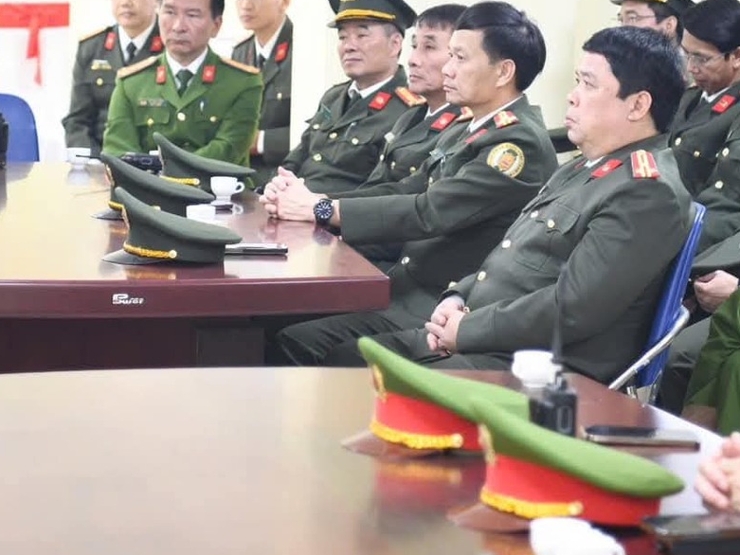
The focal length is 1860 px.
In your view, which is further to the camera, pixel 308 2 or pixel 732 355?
pixel 308 2

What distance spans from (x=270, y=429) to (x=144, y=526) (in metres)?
0.52

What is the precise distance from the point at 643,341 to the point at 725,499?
1.82 metres

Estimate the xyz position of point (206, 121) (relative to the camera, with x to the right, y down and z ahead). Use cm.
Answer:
(-58, -55, 653)

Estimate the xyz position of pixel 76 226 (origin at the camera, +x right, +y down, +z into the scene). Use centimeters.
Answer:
(-77, -13, 487)

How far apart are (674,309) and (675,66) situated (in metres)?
0.57

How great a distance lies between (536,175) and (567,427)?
2.33 m

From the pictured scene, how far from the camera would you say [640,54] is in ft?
13.8

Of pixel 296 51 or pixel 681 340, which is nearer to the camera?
pixel 681 340

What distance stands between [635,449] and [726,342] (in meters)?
2.08

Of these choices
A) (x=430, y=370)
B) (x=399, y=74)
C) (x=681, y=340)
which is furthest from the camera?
(x=399, y=74)

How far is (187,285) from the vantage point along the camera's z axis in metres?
4.03

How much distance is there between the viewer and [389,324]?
197 inches

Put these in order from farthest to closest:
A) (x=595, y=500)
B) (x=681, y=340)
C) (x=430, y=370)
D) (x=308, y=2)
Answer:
(x=308, y=2) → (x=681, y=340) → (x=430, y=370) → (x=595, y=500)

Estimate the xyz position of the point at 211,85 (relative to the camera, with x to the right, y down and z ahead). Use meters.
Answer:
(-0.56, -0.68, 6.53)

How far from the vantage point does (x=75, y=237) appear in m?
4.68

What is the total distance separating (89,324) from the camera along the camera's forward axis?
4658 millimetres

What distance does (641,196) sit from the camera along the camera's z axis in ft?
13.4

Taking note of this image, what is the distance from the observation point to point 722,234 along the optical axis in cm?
583

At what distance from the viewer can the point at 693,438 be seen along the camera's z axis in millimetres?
2807

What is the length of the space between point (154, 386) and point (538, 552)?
3.59 feet

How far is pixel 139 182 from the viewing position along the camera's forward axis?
465 centimetres

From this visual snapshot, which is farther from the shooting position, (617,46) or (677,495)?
(617,46)
